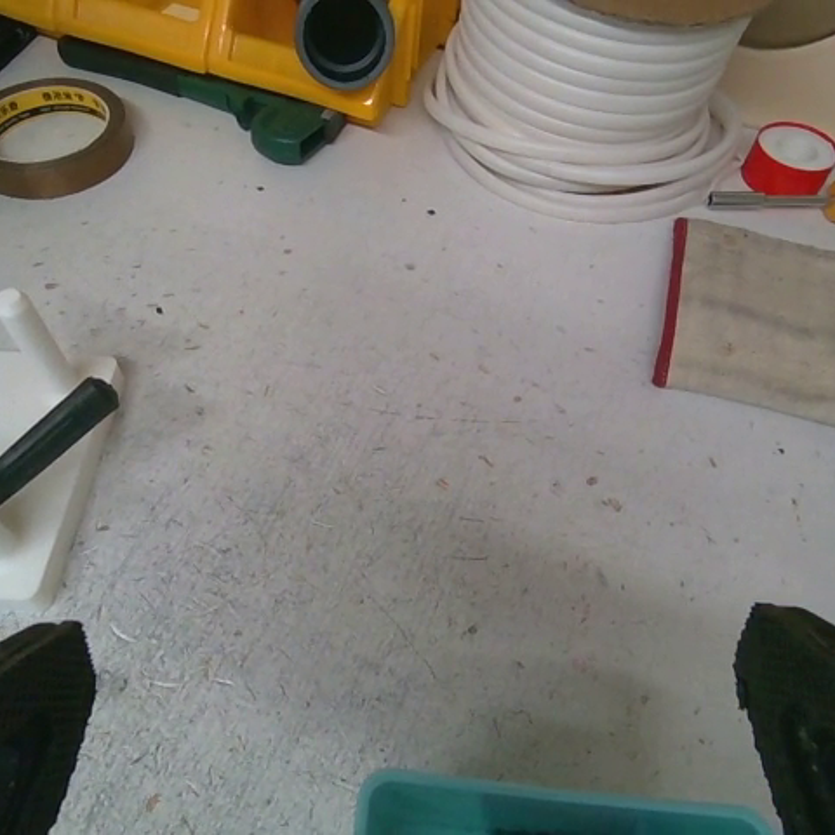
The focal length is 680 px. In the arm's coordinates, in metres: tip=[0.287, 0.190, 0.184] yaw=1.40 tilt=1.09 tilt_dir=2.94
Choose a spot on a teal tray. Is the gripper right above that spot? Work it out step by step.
Teal tray: pixel (397, 801)
Going straight down, the gripper lands at: (383, 761)
Error right in the picture ≈ 0.004 m
Error up in the picture ≈ -0.007 m
Picture right, in the arm's axes = (cos(yaw), sin(yaw)) = (cos(1.40), sin(1.40)) = (0.170, 0.985)
Picture up, in the arm's axes = (-sin(yaw), cos(yaw)) = (-0.985, 0.170)
Move = error right · picture right + error up · picture up = 0.004 · (0.170, 0.985) + (-0.007) · (-0.985, 0.170) = (0.008, 0.003) m
New position = tip + move = (0.287, 0.190) + (0.008, 0.003) = (0.295, 0.193) m
Length of the move = √(0.008² + 0.003²) = 0.009 m
Lined up (within 0.02 m)? 0.009 < 0.02, so yes
